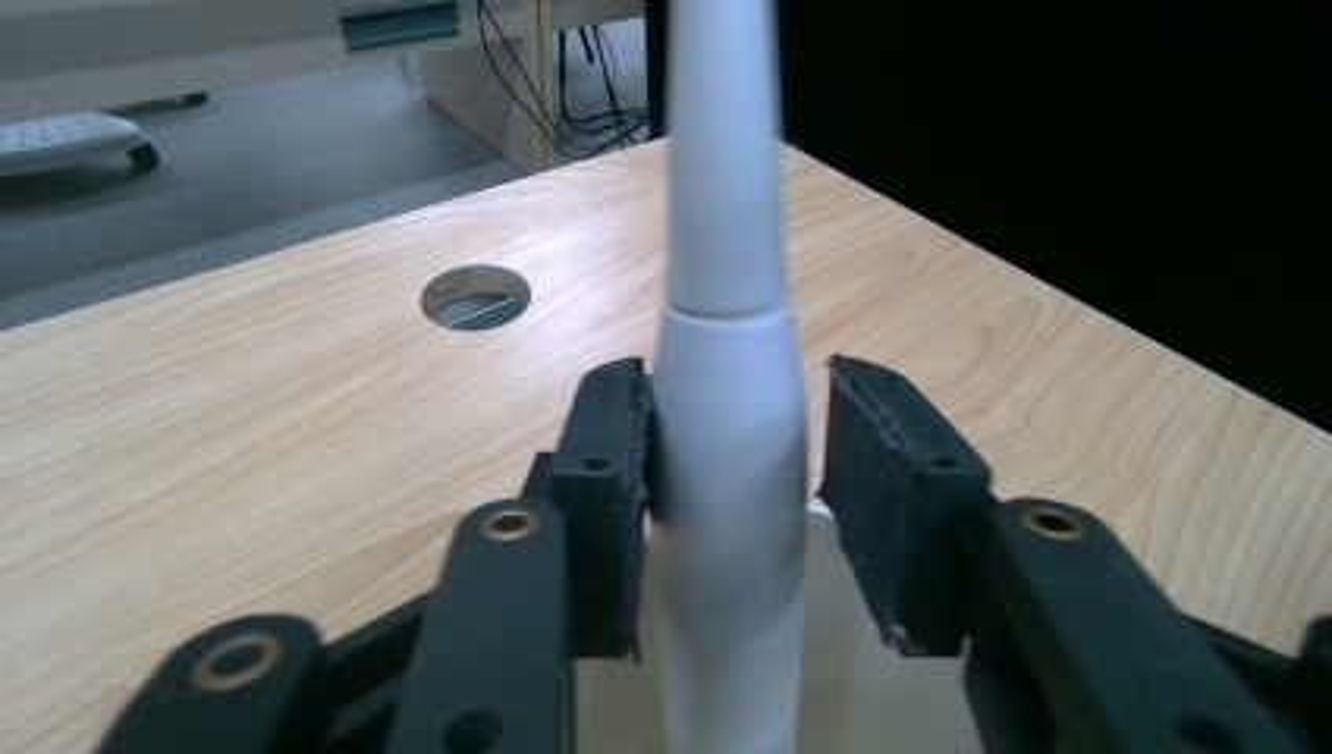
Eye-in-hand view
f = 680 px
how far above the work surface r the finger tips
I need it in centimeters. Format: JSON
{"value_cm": 11.4}
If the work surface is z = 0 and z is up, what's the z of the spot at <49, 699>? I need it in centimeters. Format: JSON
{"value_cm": 0.0}
